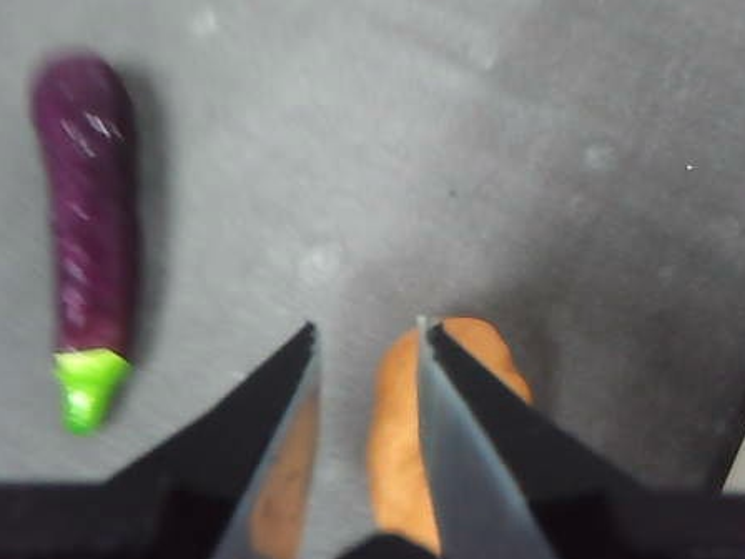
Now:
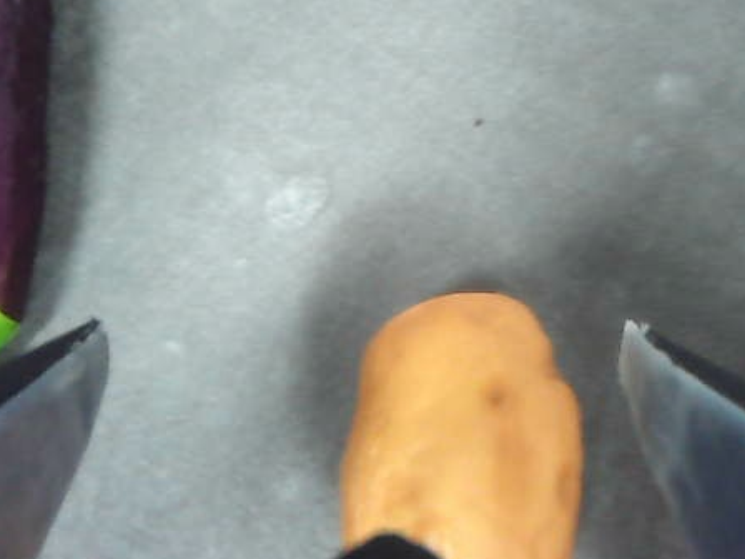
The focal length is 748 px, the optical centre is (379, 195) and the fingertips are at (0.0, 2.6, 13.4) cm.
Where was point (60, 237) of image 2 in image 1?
[150, 300]
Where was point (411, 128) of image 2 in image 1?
[403, 202]
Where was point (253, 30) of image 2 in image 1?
[280, 140]
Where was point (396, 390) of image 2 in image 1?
[400, 390]
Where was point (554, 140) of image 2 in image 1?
[511, 203]
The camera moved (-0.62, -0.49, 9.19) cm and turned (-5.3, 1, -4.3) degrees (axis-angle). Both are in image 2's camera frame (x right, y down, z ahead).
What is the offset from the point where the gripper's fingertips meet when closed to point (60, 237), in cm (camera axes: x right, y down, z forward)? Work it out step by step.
Same point in image 1: (150, 300)
Lens distortion: small
Corrected for the turn = (150, 300) rotated by (5.3, -1, 4.3) degrees = (133, 213)
Parallax in x = 133 − 60 = 73 px
Pixels from centre = 133 − 379 = -246 px
Depth = (focal length × move right − pixels from centre × move ahead) ÷ parallax = (748 × (-0.62) − (-246) × 9.19) ÷ 73 = (-463.76 − (-2260.74)) ÷ 73 = 1796.98 ÷ 73 = 24.6 cm
Right of the camera = (x − centre x) × depth ÷ focal length = (60 − 379) × 24.6 ÷ 748 = -10.5 cm
Down from the camera = (y − centre y) × depth ÷ focal length = (237 − 195) × 24.6 ÷ 748 = 1.4 cm
From the fingertips = (right, down, depth) − fingertips = (-10.5, 1.4, 24.6) − (0.0, 2.6, 13.4) = (-10.5, -1.2, 11.2) cm
Would closing now pinch that exact spot? no
